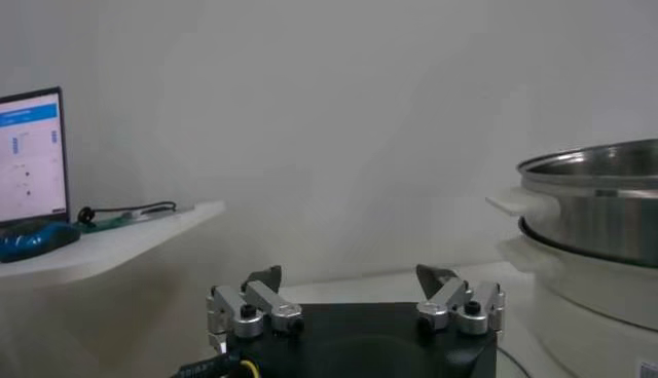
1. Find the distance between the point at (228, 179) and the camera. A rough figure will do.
From the lens, the point at (228, 179) is about 713 millimeters away.
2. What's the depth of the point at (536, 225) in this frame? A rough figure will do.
The range from the camera to the point at (536, 225) is 374 millimeters.
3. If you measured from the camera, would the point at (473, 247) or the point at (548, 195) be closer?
Between the point at (473, 247) and the point at (548, 195), the one that comes first in depth is the point at (548, 195).
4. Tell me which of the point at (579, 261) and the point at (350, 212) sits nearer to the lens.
Between the point at (579, 261) and the point at (350, 212), the one closer to the camera is the point at (579, 261).
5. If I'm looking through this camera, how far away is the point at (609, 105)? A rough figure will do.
The point at (609, 105) lies at roughly 617 millimeters from the camera.
